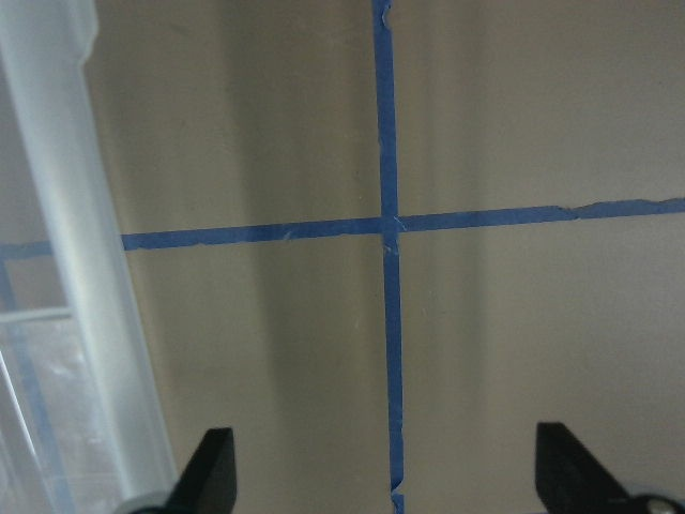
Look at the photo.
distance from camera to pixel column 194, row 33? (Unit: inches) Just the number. 10.4
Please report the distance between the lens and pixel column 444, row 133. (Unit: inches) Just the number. 11.3
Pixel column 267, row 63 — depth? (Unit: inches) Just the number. 10.7
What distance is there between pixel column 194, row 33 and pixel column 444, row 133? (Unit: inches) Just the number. 5.8
